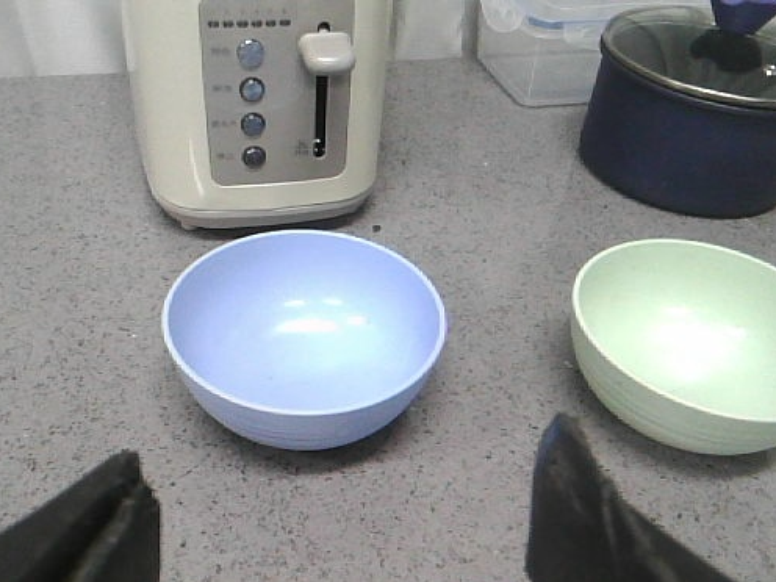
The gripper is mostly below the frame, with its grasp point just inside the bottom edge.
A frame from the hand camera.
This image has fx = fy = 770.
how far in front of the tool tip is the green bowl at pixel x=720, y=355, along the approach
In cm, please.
29.8

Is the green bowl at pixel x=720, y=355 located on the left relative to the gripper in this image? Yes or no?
no

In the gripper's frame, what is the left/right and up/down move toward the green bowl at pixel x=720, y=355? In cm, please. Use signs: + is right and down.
[20.2, 8.4]

